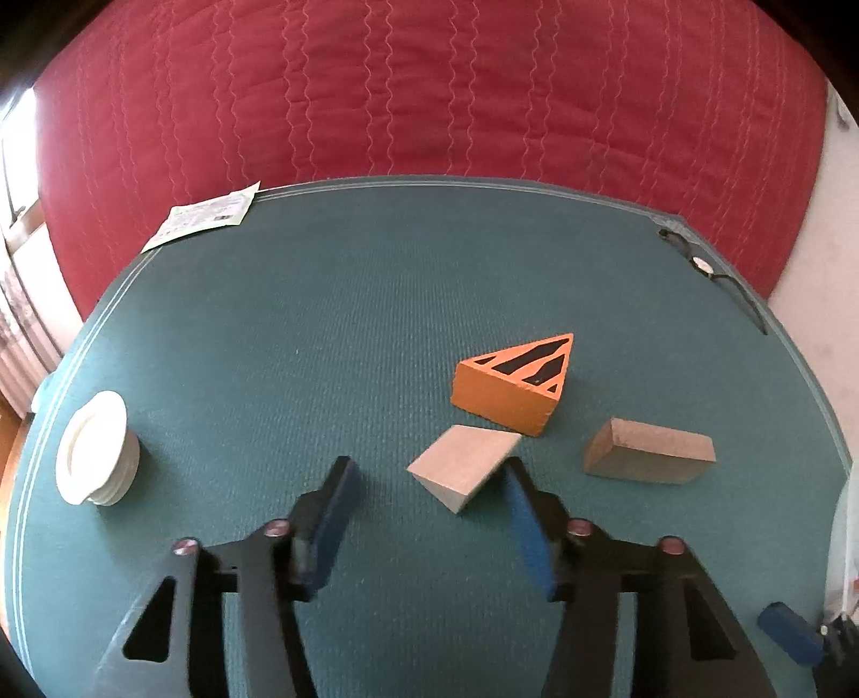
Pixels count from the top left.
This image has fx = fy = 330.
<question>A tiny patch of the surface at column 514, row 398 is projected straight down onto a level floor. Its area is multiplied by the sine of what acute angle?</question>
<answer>approximately 0°</answer>
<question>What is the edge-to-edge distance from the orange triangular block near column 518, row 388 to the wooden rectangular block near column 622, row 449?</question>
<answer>approximately 0.8 inches</answer>
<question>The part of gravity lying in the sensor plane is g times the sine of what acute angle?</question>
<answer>approximately 43°</answer>
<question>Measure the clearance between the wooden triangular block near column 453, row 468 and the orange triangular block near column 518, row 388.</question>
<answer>approximately 0.4 inches</answer>
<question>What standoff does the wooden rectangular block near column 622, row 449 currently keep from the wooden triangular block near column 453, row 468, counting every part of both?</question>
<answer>approximately 1.3 inches</answer>
